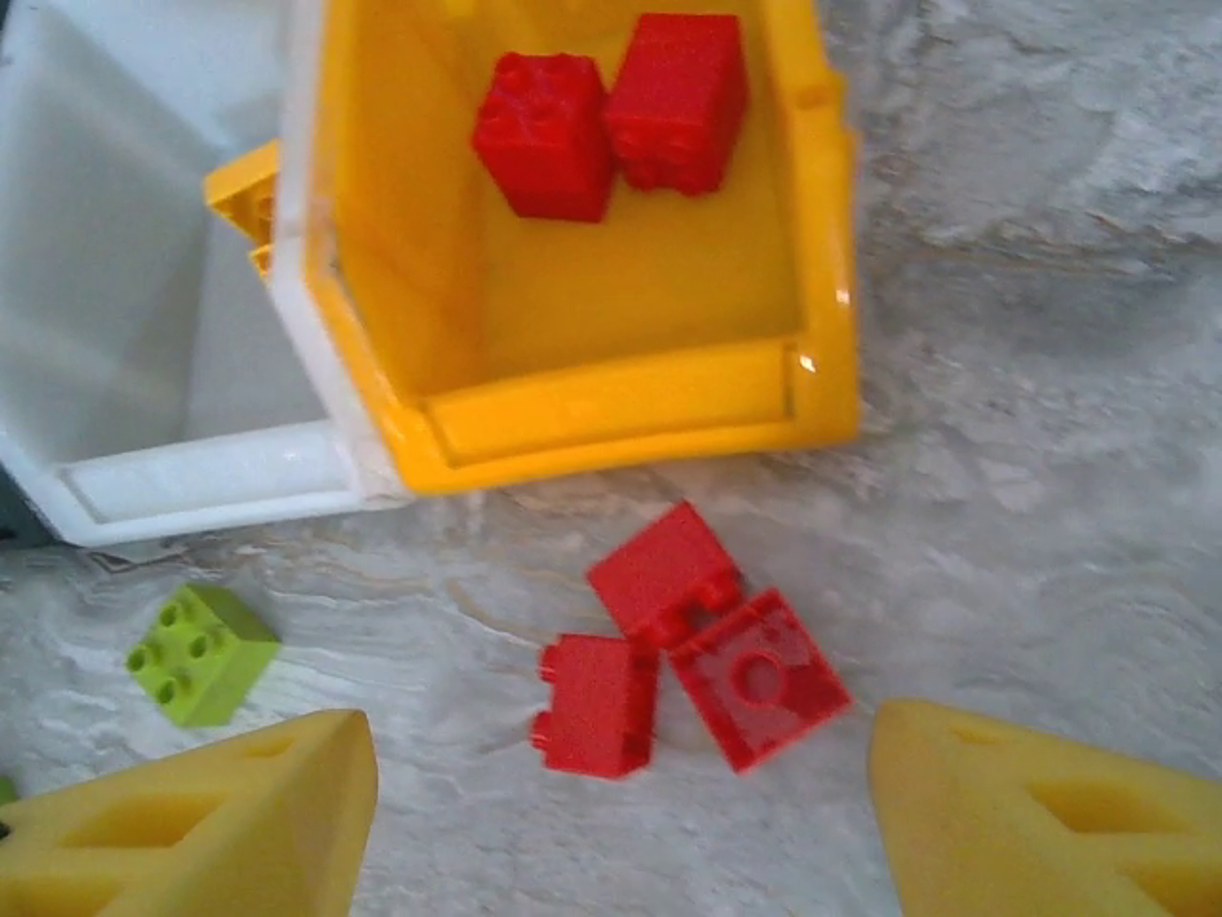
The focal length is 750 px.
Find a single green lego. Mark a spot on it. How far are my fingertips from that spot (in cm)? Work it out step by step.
Where the fingertips would meet: pixel (622, 741), depth ~ 9.3 cm
Single green lego: pixel (201, 654), depth ~ 22.2 cm
Ahead = object depth - fingertip depth = 22.2 - 9.3 = 12.9 cm
Right of the fingertips ~ -12.5 cm
Down from the fingertips ~ 2.3 cm
Total distance = sqrt(ahead**2 + right**2 + down**2) = sqrt(12.9**2 + (-12.5)**2 + 2.3**2) = 18.1 cm
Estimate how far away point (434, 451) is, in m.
0.195
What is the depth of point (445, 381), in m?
0.212
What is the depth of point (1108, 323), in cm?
19.5
